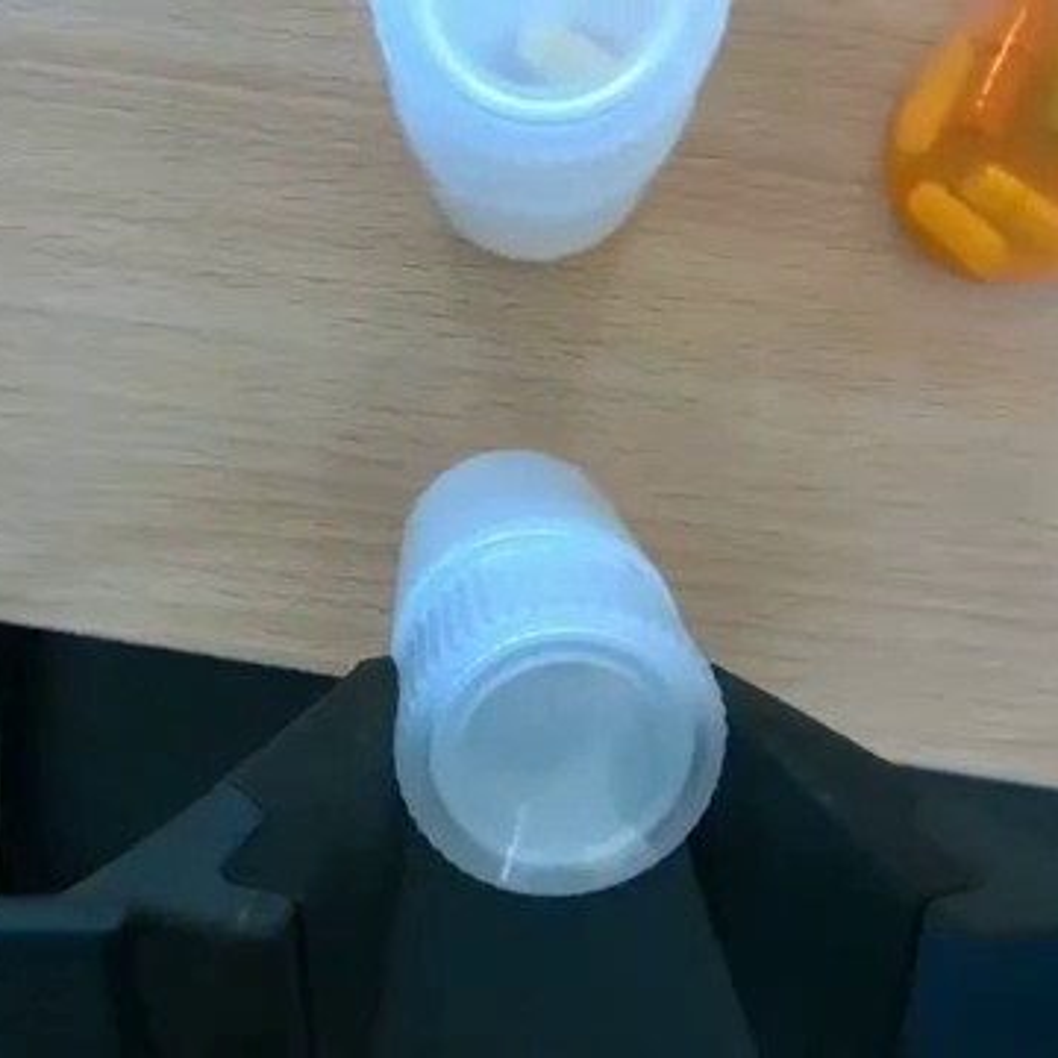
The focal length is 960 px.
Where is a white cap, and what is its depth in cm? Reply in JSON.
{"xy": [556, 689], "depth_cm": 8.8}
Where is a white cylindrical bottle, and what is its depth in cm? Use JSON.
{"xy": [545, 86], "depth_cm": 8.1}
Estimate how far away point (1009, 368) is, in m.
0.14
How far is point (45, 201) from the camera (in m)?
0.14
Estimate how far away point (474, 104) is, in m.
0.08
